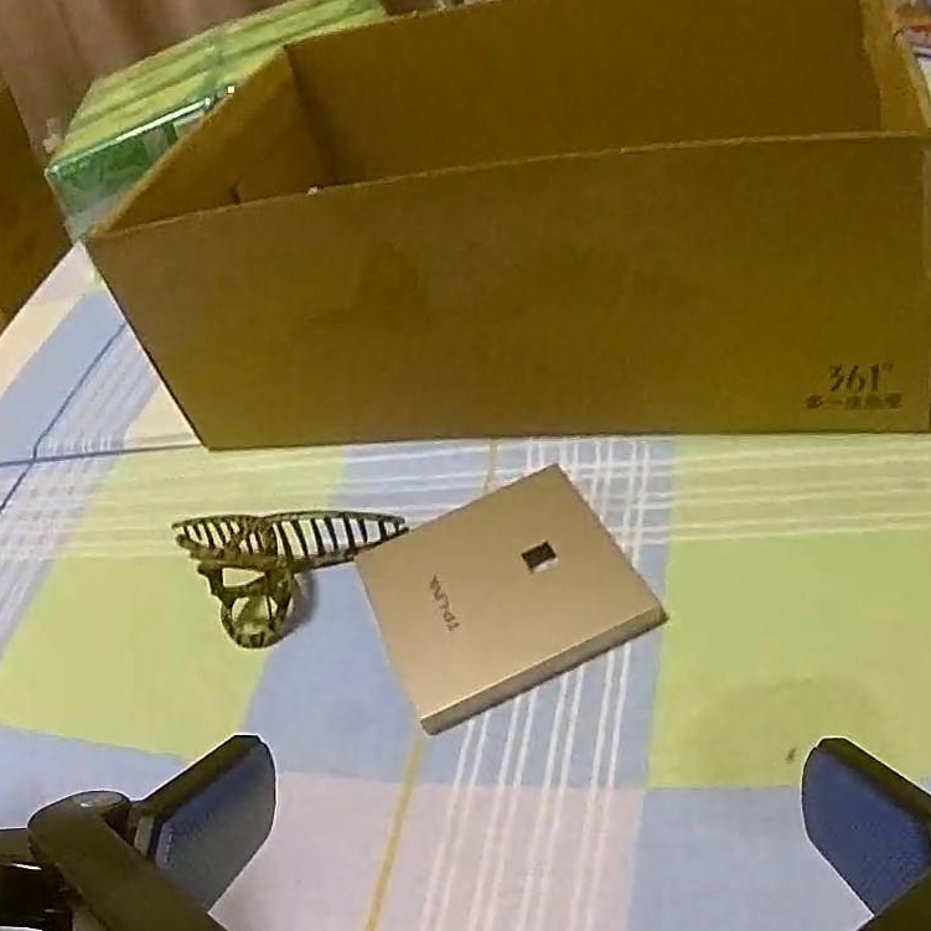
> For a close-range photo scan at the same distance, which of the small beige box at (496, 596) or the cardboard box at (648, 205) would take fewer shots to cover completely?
the small beige box
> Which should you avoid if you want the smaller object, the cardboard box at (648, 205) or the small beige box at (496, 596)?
the cardboard box
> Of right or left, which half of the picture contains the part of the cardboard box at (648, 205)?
right
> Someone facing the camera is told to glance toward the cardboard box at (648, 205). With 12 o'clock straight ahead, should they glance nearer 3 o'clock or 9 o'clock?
9 o'clock
